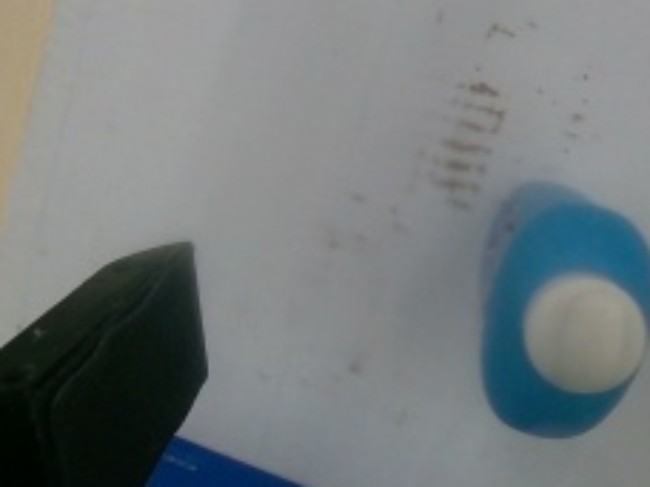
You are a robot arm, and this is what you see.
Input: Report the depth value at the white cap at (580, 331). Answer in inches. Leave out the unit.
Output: 6.2
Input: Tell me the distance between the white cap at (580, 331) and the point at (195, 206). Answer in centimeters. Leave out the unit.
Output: 27.5
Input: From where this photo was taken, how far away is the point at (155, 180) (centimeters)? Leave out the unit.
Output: 39.2
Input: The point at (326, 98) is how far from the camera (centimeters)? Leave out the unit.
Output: 35.9
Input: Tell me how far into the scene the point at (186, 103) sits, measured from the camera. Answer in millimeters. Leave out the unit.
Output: 381
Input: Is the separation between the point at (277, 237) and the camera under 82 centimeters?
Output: Yes.
